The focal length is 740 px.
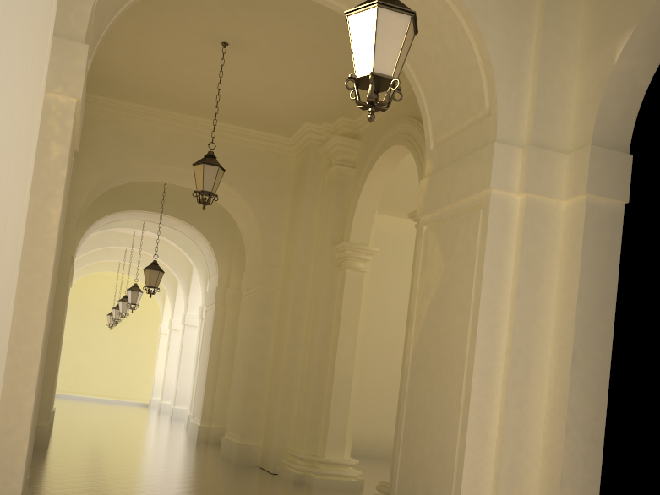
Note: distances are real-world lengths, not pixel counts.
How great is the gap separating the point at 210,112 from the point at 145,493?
24.9 feet

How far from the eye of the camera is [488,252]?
6725mm

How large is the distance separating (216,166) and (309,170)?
12.1ft

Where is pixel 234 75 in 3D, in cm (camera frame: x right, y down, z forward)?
(-158, -280, 1255)

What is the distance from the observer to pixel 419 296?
307 inches

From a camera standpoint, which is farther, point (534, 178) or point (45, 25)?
point (534, 178)

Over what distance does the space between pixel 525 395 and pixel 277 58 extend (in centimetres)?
717

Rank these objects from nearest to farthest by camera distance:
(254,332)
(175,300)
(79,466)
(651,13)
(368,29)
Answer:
(368,29), (651,13), (79,466), (254,332), (175,300)

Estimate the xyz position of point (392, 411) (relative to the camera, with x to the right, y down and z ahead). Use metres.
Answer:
(1.73, 4.52, 20.11)

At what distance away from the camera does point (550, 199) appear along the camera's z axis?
6.91 metres

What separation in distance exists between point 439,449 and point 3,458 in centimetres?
379

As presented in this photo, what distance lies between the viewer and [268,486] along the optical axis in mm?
11427

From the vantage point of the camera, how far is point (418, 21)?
762 centimetres

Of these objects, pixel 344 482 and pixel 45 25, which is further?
pixel 344 482

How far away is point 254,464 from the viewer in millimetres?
14099

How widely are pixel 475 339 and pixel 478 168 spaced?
161cm

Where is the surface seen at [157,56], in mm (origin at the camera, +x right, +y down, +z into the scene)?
(-2748, -3015, 12121)

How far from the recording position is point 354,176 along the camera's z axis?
45.2 ft

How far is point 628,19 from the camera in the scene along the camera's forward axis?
21.8 ft

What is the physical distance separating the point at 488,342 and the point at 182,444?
12036mm

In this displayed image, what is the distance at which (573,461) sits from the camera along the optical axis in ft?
20.5

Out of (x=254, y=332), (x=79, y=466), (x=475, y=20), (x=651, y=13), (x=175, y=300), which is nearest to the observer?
(x=651, y=13)

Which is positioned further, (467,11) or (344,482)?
(344,482)
